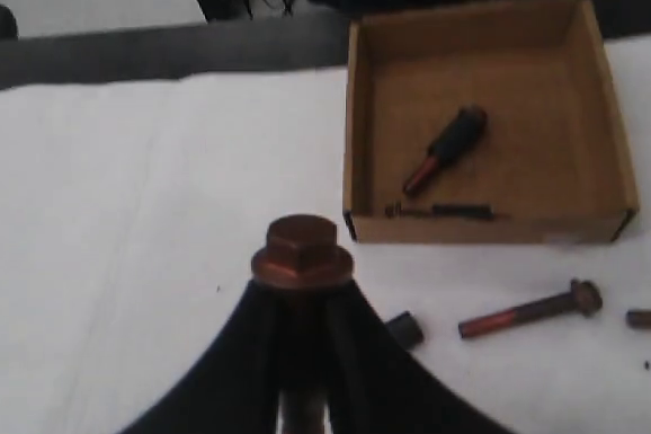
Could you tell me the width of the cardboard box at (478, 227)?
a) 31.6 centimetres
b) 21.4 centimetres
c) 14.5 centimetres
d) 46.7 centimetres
c)
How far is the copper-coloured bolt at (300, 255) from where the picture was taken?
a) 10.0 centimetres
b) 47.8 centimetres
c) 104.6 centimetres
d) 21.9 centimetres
a)
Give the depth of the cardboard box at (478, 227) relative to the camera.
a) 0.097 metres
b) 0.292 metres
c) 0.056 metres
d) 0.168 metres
b)
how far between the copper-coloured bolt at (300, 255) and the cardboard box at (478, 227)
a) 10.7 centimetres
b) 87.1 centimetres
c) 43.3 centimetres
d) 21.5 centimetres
d)
